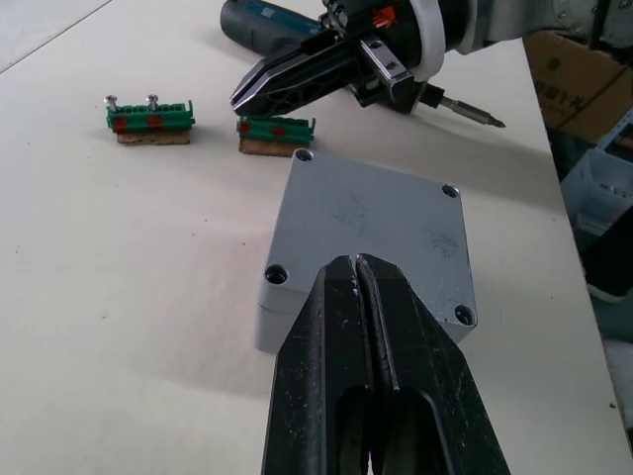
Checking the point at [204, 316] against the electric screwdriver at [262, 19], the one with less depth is the point at [204, 316].
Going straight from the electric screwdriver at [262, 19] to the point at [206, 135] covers four inches.
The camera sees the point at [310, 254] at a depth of six inches.
